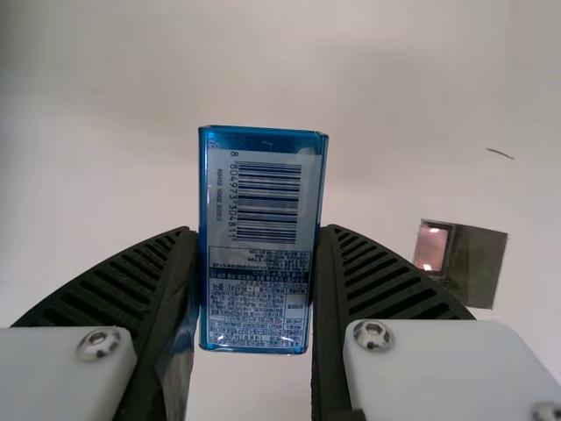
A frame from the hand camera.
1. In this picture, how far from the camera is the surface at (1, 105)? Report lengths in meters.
approx. 0.21 m
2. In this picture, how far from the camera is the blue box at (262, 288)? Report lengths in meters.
approx. 0.12 m
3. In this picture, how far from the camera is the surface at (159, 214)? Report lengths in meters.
approx. 0.23 m
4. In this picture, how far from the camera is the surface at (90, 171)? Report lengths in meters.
approx. 0.22 m
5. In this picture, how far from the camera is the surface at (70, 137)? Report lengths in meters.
approx. 0.22 m
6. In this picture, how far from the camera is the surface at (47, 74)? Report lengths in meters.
approx. 0.21 m
